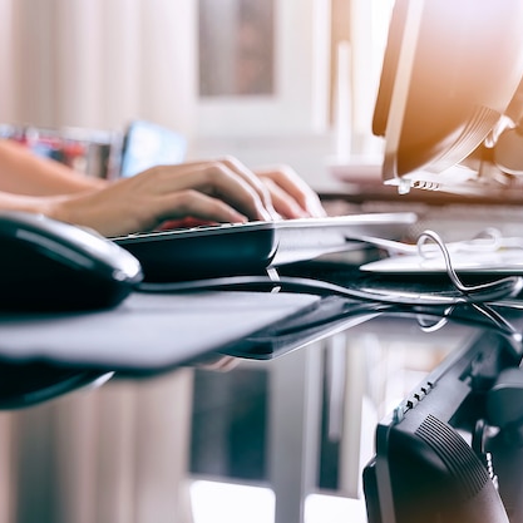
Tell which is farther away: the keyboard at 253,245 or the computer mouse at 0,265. The keyboard, by depth.
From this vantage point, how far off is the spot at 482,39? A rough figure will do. It's 68 centimeters away.
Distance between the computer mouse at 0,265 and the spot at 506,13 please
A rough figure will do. About 36 centimeters.
